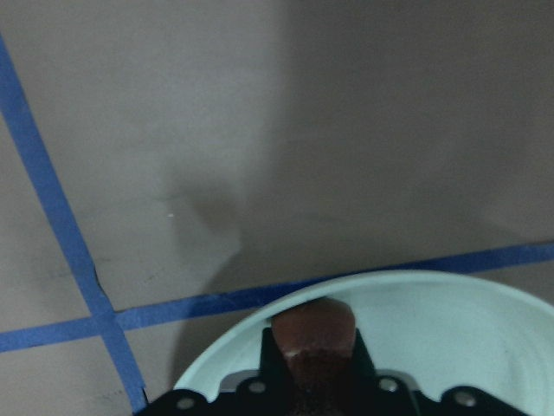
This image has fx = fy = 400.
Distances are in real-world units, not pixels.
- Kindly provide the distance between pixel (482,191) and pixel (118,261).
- 14.5 cm
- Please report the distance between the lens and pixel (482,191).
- 15.3 cm
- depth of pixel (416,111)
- 14.1 cm
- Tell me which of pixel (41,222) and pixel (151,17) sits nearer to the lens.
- Pixel (151,17)
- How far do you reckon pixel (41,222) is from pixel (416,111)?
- 14.5 cm
